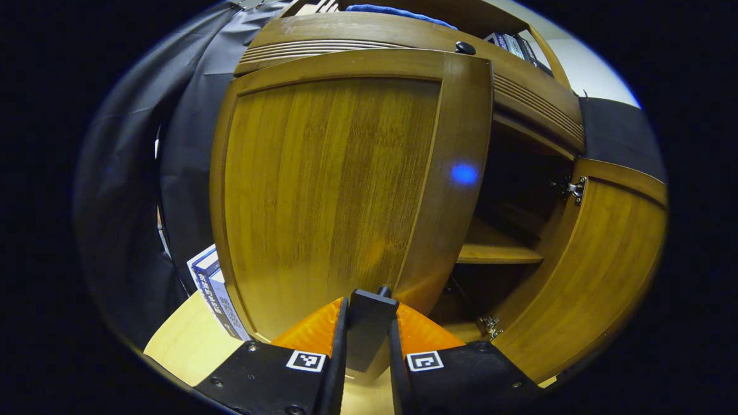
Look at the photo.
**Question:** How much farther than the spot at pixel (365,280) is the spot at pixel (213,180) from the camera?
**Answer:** 43 millimeters

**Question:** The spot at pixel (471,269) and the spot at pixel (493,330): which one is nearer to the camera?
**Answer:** The spot at pixel (493,330)

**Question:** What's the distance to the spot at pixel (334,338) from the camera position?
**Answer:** 78 millimeters

